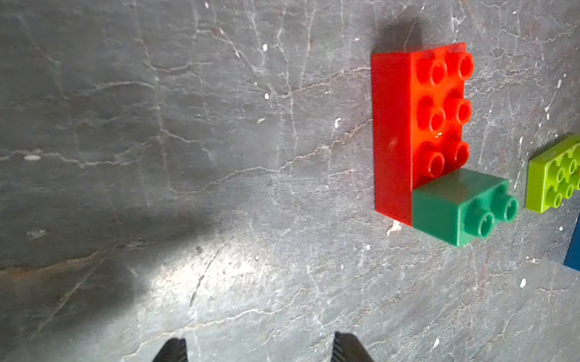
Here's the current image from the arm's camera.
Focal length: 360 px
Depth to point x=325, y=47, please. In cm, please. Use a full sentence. The z-distance from the camera to point x=325, y=47 is 12.7cm.
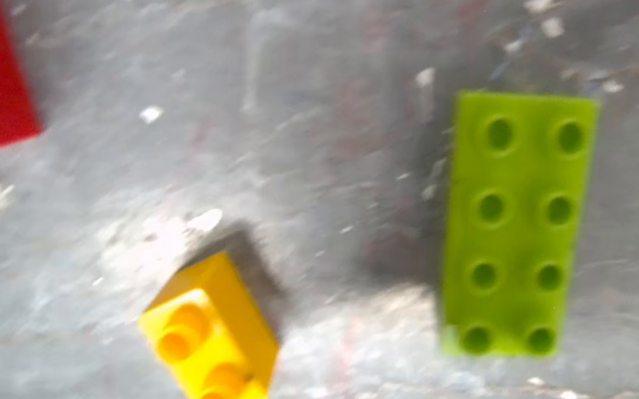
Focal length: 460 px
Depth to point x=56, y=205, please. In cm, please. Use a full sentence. The z-distance from the camera to point x=56, y=205 is 12.9cm.
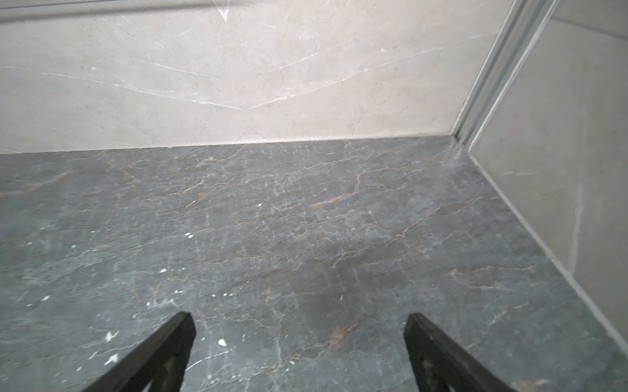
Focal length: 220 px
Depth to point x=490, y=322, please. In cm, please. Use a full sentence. The z-distance from the camera to point x=490, y=322 is 23.1cm.
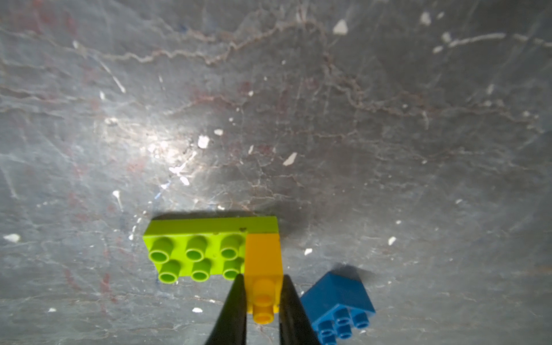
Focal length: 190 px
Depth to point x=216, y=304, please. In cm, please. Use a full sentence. The z-distance from the camera to point x=216, y=304 is 14.4cm.
